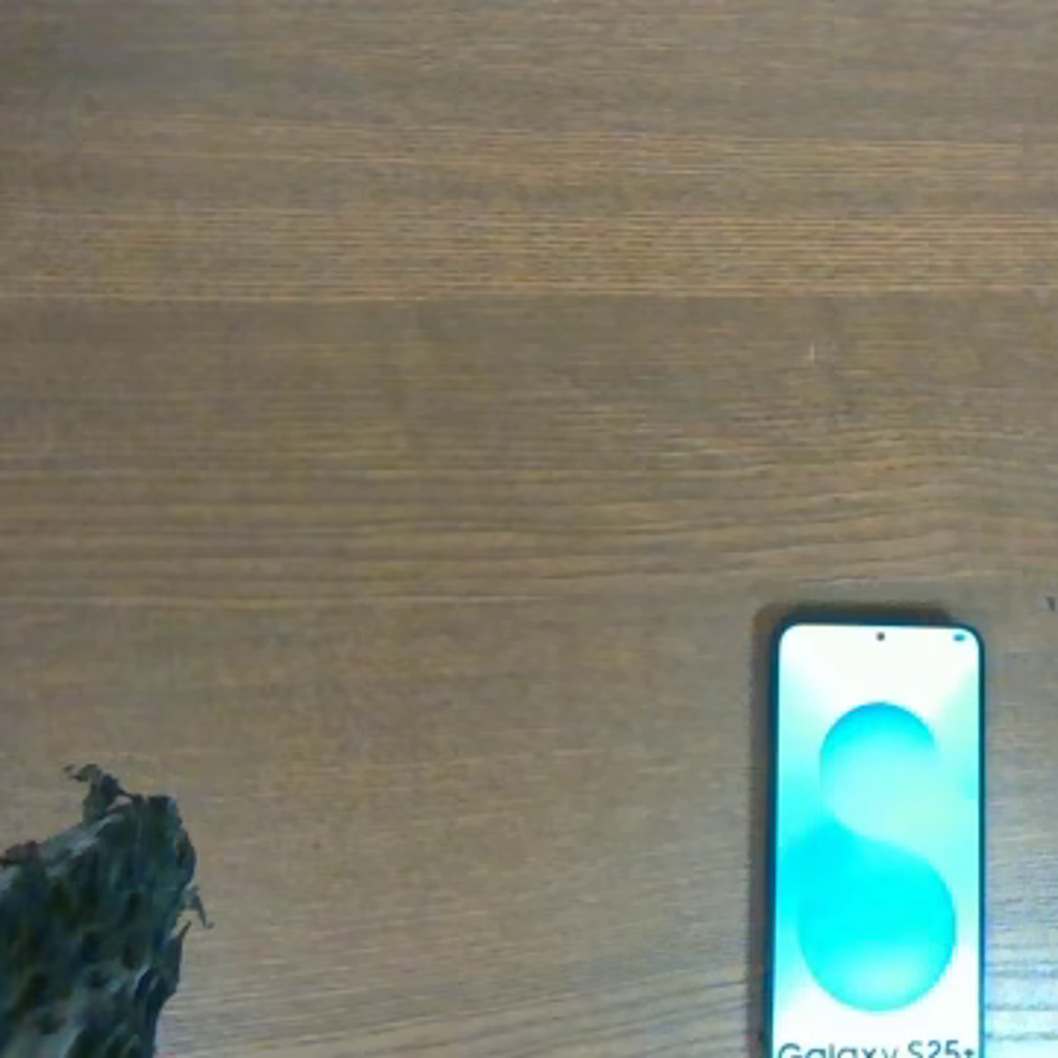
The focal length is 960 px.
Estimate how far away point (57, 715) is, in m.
0.30
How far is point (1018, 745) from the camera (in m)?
0.34
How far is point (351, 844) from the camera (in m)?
0.31
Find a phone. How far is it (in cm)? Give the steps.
Pixel: (877, 680)
Edges: (771, 839), (983, 839)
Size in pixels = 983 − 771 = 212 px
Real size ≈ 7.5 cm
Depth = focal length × real size ÷ size in pixels = 960 × 7.5 ÷ 212 = 34.0 cm
